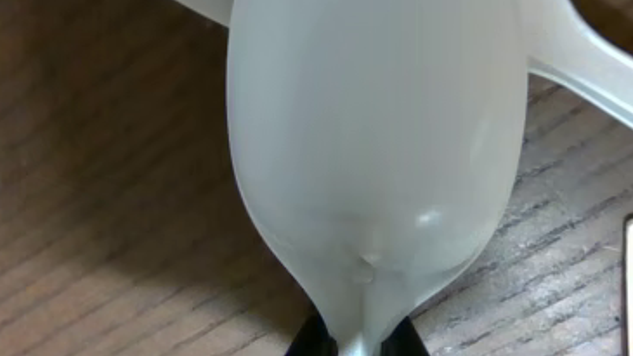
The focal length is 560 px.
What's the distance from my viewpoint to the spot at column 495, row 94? 2.8 inches
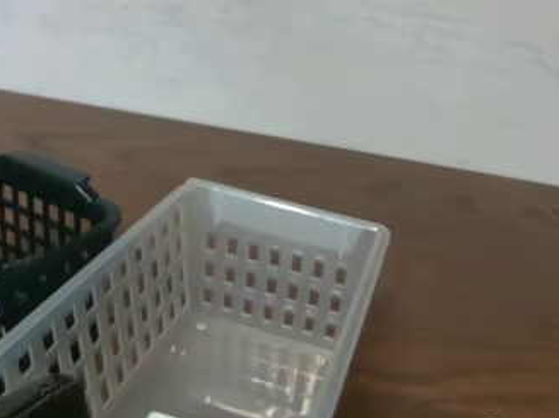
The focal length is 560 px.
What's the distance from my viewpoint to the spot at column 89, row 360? 10.5 inches
